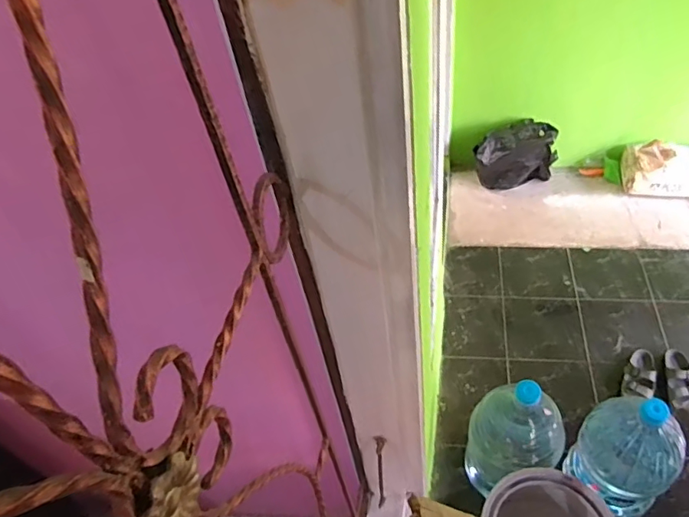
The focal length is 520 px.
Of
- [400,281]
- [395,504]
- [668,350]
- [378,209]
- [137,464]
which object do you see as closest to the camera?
[137,464]

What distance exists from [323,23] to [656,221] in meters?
2.40

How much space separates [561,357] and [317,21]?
1724mm

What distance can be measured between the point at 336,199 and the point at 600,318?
1.75 m

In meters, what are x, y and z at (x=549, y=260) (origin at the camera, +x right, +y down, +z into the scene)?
(0.893, 0.012, 2.171)

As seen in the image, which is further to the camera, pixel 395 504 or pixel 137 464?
pixel 395 504

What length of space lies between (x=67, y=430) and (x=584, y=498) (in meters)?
0.36

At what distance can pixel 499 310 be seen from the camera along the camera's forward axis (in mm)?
2022

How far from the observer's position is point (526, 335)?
1922 millimetres

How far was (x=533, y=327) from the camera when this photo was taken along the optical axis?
1.94 metres

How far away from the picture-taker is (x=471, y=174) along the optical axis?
2595 mm

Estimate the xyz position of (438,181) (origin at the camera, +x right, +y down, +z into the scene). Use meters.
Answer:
(0.261, -0.203, 1.421)

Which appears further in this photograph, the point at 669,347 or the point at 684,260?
the point at 684,260

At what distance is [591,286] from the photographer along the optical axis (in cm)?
201.2

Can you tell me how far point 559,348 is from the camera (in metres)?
1.85

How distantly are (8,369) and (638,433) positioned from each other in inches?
52.13

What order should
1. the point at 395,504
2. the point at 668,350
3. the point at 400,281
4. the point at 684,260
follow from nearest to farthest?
the point at 400,281 < the point at 395,504 < the point at 668,350 < the point at 684,260

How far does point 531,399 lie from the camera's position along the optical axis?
1129 millimetres

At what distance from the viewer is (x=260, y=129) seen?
47.5 centimetres

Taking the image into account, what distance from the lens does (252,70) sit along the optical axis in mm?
438

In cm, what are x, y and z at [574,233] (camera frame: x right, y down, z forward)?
(102.9, -10.7, 222.8)

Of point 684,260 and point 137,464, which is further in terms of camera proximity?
point 684,260
